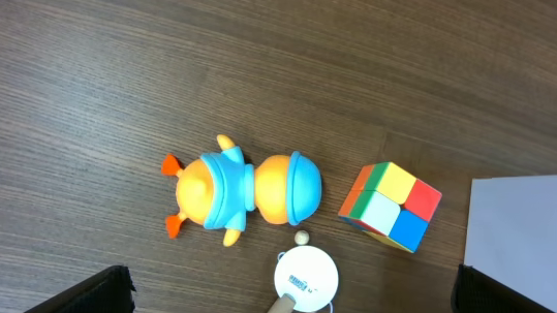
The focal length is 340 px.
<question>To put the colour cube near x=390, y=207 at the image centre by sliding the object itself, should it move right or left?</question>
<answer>left</answer>
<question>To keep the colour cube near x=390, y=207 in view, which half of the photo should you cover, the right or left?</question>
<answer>left</answer>
